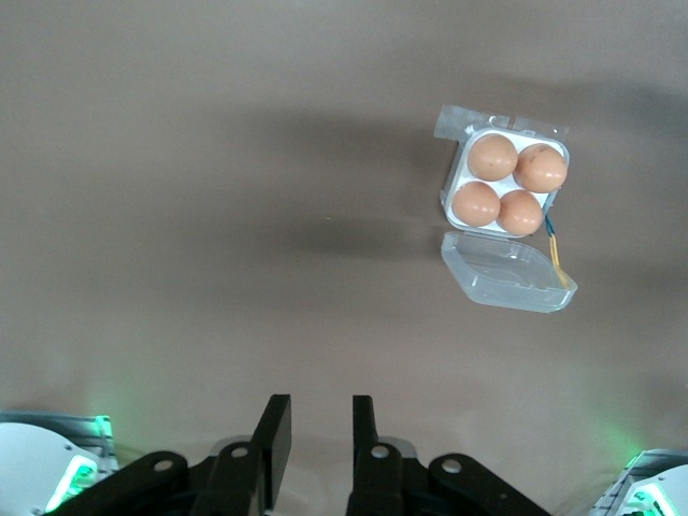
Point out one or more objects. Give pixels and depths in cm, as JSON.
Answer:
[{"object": "box", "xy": [450, 198], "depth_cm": 40.0}]

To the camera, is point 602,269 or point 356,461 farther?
point 602,269

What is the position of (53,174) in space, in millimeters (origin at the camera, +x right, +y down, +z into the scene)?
(-281, -84, 394)

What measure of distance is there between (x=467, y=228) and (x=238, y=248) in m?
0.24

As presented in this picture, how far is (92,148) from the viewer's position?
385 mm

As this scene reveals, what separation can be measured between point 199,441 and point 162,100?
467mm

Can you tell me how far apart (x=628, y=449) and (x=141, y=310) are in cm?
77.1

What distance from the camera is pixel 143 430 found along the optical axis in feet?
1.91

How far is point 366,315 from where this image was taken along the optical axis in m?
0.50

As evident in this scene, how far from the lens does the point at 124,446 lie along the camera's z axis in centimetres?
59.6

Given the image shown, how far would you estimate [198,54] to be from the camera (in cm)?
35.2

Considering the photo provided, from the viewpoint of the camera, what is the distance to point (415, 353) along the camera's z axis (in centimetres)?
53.9

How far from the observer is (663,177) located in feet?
1.44

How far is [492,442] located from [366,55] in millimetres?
580

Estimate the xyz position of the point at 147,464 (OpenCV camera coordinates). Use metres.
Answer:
(-0.052, 0.053, 0.108)

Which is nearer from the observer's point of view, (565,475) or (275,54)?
(275,54)

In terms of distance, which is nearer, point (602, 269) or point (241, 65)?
point (241, 65)

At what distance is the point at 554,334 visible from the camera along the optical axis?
1.771ft
